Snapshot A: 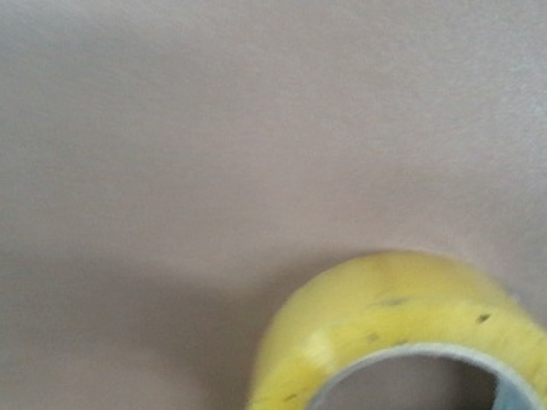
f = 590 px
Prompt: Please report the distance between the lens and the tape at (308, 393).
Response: 16.8 cm

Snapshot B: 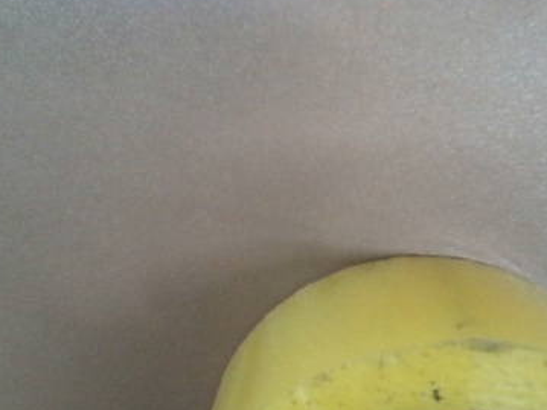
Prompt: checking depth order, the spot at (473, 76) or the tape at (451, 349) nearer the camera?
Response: the tape at (451, 349)

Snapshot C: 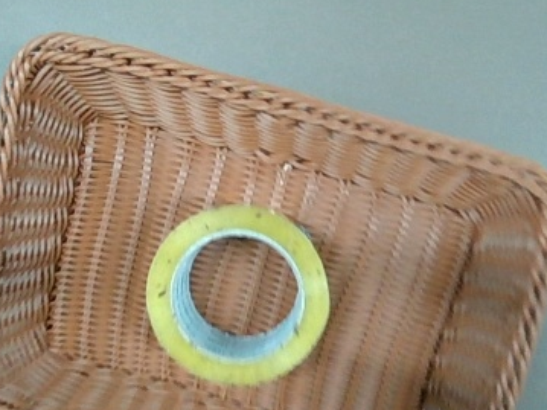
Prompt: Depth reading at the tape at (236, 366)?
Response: 36.3 cm

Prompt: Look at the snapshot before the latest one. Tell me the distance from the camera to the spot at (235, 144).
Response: 13.9 cm

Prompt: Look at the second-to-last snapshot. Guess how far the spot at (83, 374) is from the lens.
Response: 15.6 cm

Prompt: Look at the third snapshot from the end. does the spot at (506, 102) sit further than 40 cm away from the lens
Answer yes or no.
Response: no

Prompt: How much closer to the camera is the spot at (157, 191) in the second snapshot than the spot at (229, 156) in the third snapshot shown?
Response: 26.5 cm

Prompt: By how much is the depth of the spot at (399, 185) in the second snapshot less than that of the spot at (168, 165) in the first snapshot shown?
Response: 6.9 cm

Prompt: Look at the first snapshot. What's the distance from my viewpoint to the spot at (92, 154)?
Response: 20.8 cm

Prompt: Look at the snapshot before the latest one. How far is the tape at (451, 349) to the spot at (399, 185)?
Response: 5.0 cm

